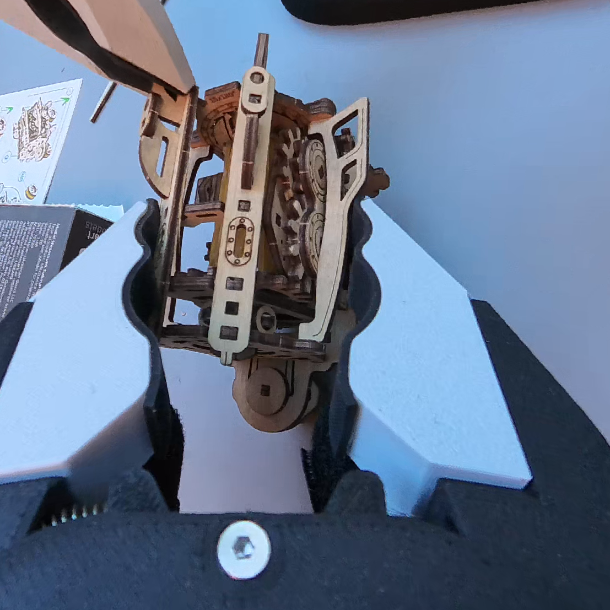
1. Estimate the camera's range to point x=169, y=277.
11.9 centimeters
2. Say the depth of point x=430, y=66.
18.0 centimeters
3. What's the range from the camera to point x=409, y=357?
8.3 centimeters
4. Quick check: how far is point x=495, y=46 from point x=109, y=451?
19.3 centimeters
